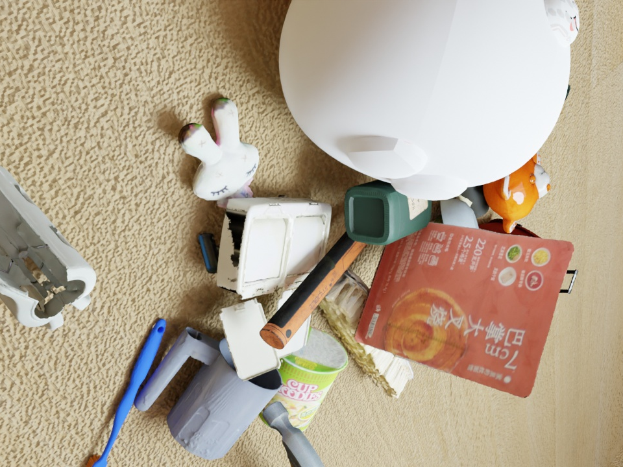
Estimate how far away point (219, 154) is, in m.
0.558
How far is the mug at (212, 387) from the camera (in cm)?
64.0
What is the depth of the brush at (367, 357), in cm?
80.4
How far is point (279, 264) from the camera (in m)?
0.612
